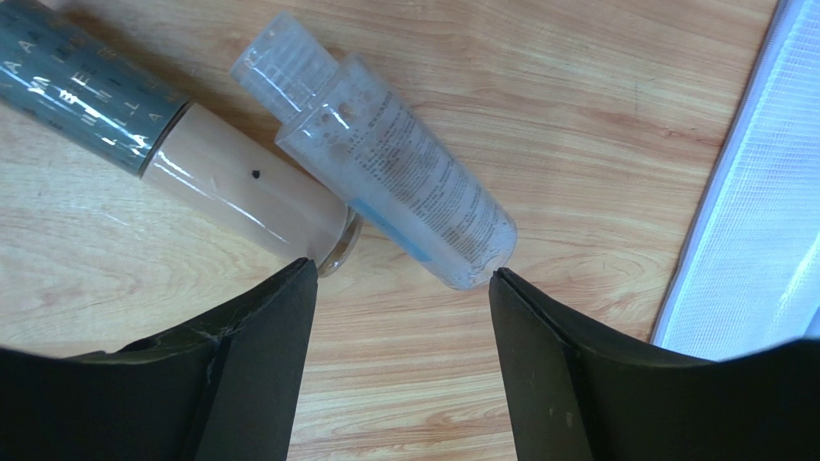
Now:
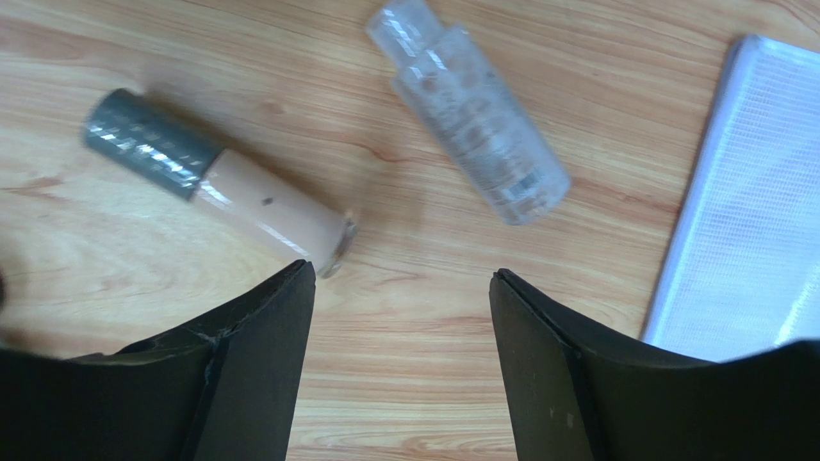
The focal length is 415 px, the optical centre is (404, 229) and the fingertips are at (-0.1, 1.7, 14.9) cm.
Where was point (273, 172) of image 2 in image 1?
[255, 140]
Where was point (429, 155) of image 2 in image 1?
[448, 97]
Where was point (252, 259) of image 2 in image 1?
[236, 247]
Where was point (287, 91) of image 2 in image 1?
[256, 20]
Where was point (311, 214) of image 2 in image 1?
[306, 196]
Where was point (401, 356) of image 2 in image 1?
[422, 334]
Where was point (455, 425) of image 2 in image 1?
[481, 395]
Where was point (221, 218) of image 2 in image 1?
[191, 200]
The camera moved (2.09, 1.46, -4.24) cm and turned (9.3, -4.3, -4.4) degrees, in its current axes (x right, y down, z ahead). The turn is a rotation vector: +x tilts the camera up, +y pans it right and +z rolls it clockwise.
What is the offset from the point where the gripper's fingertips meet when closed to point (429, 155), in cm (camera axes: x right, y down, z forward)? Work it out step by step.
Match in image 1: (448, 97)
Lens distortion: small
With the camera's turn undone = (448, 97) rotated by (-9.3, 4.3, 4.4) degrees = (485, 172)
Shift in x = 485 − 429 = 56 px
Pixels from centre = 485 − 404 = 81 px
Depth = (focal length × move right − pixels from centre × move ahead) / shift = (415 × 2.09 − 81 × (-4.24)) / 56 = (867.35 − (-343.44)) / 56 = 1210.79 / 56 = 21.6 cm
Right of the camera = (x − centre x) × depth / focal length = (429 − 404) × 21.6 / 415 = 1.3 cm
Down from the camera = (y − centre y) × depth / focal length = (155 − 229) × 21.6 / 415 = -3.9 cm
From the fingertips = (right, down, depth) − fingertips = (1.3, -3.9, 21.6) − (-0.1, 1.7, 14.9) = (1.4, -5.6, 6.7) cm
Between the fingers? no
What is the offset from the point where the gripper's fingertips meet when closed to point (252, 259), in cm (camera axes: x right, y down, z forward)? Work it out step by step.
Match in image 1: (236, 247)
Lens distortion: small
With the camera's turn undone = (236, 247) rotated by (-9.3, 4.3, 4.4) degrees = (265, 302)
Shift in y = 302 − 259 = 43 px
Pixels from centre = 302 − 229 = 73 px
Depth = (focal length × move down − pixels from centre × move ahead) / shift = (415 × 1.46 − 73 × (-4.24)) / 43 = (605.9 − (-309.52)) / 43 = 915.42 / 43 = 21.3 cm
Right of the camera = (x − centre x) × depth / focal length = (252 − 404) × 21.3 / 415 = -7.8 cm
Down from the camera = (y − centre y) × depth / focal length = (259 − 229) × 21.3 / 415 = 1.5 cm
From the fingertips = (right, down, depth) − fingertips = (-7.8, 1.5, 21.3) − (-0.1, 1.7, 14.9) = (-7.7, -0.2, 6.4) cm
Between the fingers? no
